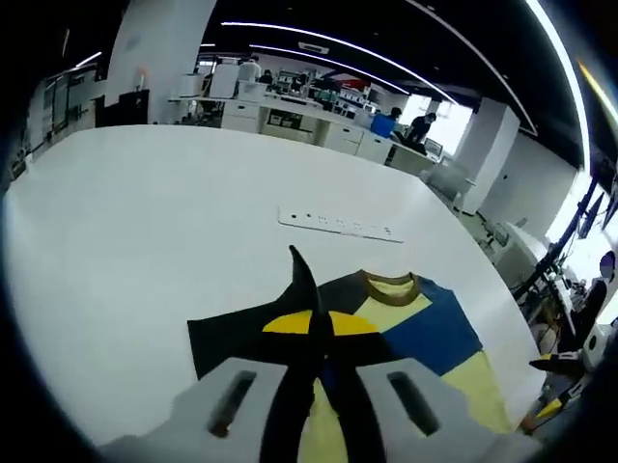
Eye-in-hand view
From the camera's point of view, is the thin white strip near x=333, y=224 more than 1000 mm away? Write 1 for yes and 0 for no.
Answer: 0
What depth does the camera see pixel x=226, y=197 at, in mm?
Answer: 401 mm
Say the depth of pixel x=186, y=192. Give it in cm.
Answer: 37.3 cm
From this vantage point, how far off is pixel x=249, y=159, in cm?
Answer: 57.8 cm
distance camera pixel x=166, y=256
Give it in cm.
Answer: 24.4 cm
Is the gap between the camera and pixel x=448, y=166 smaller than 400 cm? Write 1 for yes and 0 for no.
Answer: 1
